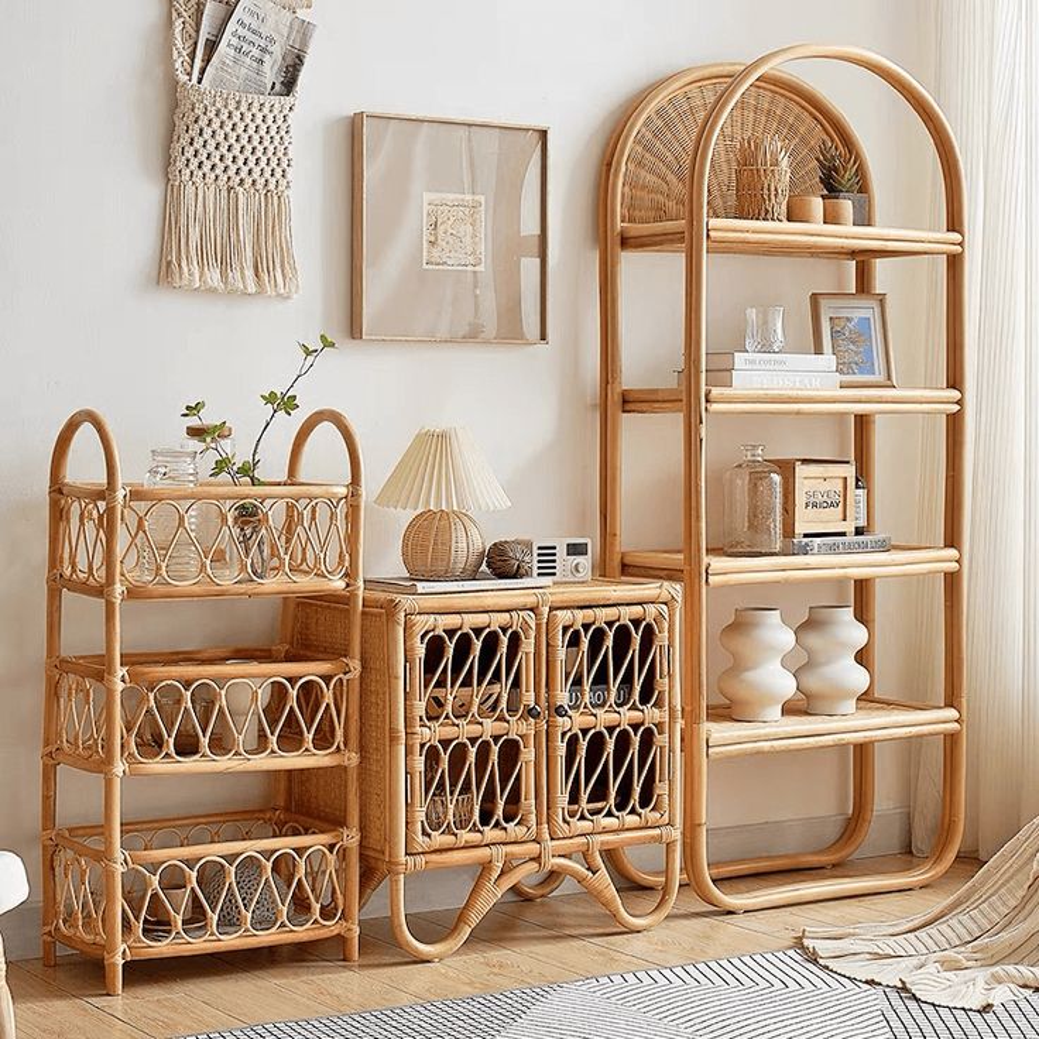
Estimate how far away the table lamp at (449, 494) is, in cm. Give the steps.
Edge pixels: (442, 428), (442, 580)
Real span: about 28.3 cm
Span in pixels = 580 - 428 = 152 px
Focal length: about 1850 px
Distance from the camera = focal length * real span / span in pixels = 1850 * 28.3 / 152 = 344.4 cm
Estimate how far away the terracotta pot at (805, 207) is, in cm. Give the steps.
Edge pixels: (787, 209), (823, 209)
Real span: about 7.4 cm
Span in pixels = 823 - 787 = 36 px
Distance from the camera = focal length * real span / span in pixels = 1850 * 7.4 / 36 = 380.3 cm
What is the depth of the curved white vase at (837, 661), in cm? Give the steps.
Edge pixels: (832, 605), (832, 716)
Real span: about 23.3 cm
Span in pixels = 716 - 605 = 111 px
Distance from the camera = focal length * real span / span in pixels = 1850 * 23.3 / 111 = 388.3 cm
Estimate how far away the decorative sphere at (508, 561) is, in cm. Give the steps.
Edge pixels: (485, 559), (532, 559)
Real span: about 8.8 cm
Span in pixels = 532 - 485 = 47 px
Distance from the camera = focal length * real span / span in pixels = 1850 * 8.8 / 47 = 346.4 cm
